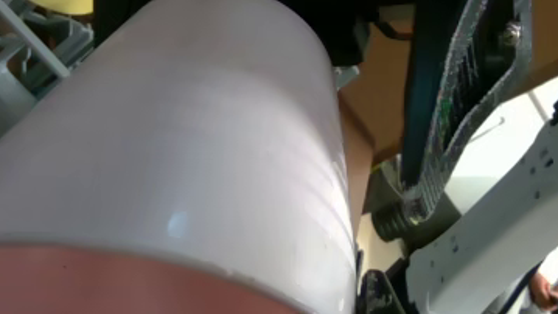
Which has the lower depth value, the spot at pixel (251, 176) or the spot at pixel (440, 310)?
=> The spot at pixel (251, 176).
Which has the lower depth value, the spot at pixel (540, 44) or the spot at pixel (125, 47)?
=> The spot at pixel (125, 47).
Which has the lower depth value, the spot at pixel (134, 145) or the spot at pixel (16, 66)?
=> The spot at pixel (134, 145).
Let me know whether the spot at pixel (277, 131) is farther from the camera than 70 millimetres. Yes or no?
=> Yes.
